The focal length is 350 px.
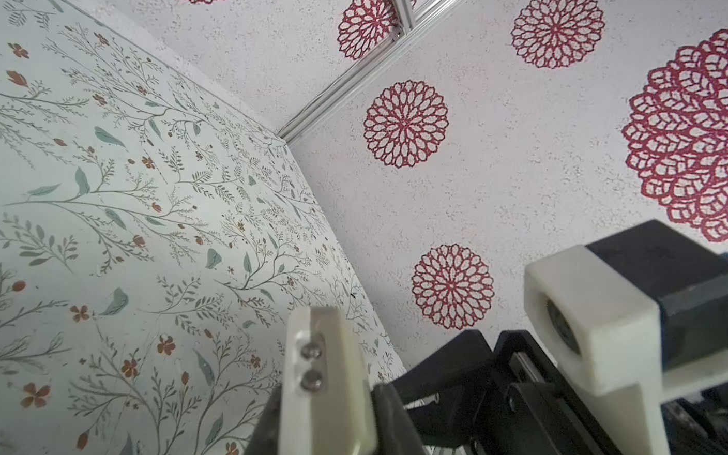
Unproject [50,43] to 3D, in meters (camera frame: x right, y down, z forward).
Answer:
(-0.333, -0.183, 0.328)

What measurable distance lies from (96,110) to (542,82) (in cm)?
80.3

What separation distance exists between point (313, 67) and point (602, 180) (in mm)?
650

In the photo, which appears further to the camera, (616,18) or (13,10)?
(616,18)

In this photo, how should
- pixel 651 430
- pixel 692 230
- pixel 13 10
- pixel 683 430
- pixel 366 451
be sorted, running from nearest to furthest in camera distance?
pixel 366 451
pixel 651 430
pixel 683 430
pixel 13 10
pixel 692 230

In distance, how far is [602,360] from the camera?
0.106 meters

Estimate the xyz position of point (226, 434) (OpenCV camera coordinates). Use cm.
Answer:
(-11.4, 15.8, 28.5)

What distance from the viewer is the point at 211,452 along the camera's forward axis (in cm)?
26.6

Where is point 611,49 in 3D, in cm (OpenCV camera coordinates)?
(49.0, -33.4, 72.2)

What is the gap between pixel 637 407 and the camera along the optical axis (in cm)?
12.2

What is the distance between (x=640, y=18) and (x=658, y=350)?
2.831 ft

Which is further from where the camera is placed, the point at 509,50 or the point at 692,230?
the point at 509,50

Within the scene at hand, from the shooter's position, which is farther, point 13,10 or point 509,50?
point 509,50

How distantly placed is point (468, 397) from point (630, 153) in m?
0.718

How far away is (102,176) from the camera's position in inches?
11.96

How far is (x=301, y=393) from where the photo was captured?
0.076 meters

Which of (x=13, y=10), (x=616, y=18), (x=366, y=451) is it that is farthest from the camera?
(x=616, y=18)

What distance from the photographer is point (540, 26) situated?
768 mm

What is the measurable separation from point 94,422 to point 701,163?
91.9 cm

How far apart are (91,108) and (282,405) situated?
0.405 meters

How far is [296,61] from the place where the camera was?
759mm

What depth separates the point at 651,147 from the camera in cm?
69.5

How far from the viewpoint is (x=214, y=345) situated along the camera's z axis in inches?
12.67
